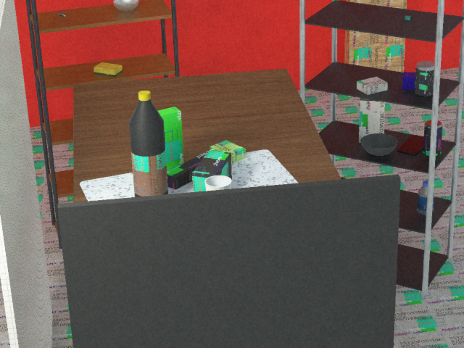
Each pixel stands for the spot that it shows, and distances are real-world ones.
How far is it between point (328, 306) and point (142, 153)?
2.052ft

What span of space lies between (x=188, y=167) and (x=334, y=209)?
0.67 meters

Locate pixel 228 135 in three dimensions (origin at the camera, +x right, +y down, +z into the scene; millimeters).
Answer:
(-10, -115, 3251)

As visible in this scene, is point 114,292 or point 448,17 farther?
point 448,17

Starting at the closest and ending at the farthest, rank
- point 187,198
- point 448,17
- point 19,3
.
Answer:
point 187,198, point 448,17, point 19,3

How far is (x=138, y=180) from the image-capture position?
110.55 inches

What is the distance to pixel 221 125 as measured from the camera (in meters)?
3.32

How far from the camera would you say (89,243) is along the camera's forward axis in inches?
92.85

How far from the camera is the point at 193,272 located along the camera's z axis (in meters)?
2.42

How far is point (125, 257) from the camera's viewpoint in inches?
93.92

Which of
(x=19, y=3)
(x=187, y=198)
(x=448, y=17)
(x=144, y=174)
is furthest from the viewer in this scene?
(x=19, y=3)

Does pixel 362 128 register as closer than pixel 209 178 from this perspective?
No

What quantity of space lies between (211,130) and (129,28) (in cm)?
238.6

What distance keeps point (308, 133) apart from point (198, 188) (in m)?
0.52

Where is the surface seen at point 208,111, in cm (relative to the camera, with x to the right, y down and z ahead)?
(-7.3, -19.6, 341.8)

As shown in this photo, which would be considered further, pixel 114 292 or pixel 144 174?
pixel 144 174

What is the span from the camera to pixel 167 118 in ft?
9.69

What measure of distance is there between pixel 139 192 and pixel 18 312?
17.18 inches

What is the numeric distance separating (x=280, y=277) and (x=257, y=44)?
11.315 feet

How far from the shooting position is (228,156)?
9.622 feet

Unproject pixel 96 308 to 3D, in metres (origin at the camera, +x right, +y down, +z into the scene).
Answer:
(-0.302, 0.298, 2.432)

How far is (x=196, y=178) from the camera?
285.5 centimetres

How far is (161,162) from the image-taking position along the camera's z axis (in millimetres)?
2793
